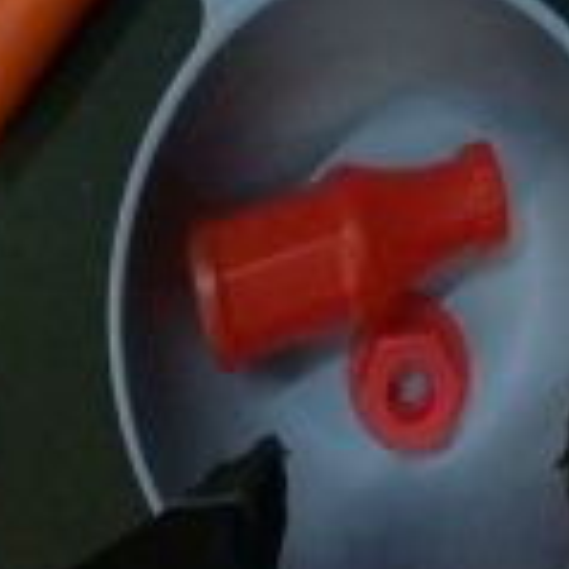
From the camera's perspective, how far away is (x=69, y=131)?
0.213 m

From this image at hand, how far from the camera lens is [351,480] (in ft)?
0.677

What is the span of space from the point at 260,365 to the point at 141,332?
1.65 inches

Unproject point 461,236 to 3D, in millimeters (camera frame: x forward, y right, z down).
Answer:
(184, 44, -9)

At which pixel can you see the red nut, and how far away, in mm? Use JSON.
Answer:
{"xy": [413, 380], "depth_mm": 202}

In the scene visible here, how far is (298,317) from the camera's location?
0.178m

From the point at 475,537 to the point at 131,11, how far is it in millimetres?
136

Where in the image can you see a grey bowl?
(566, 98)

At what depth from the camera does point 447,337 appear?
0.195 meters

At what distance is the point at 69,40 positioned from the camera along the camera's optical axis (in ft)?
0.684

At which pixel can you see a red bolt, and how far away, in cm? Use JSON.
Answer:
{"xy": [351, 255], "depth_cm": 17.5}

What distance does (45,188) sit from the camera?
21.6 centimetres

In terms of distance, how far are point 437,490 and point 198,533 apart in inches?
4.39

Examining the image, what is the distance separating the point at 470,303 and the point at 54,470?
12.7cm

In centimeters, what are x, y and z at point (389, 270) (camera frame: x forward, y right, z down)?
(17.9, 2.5, -0.2)

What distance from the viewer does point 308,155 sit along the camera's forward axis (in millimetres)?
194

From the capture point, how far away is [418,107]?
19.0cm

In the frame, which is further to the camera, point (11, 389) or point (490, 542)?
point (11, 389)
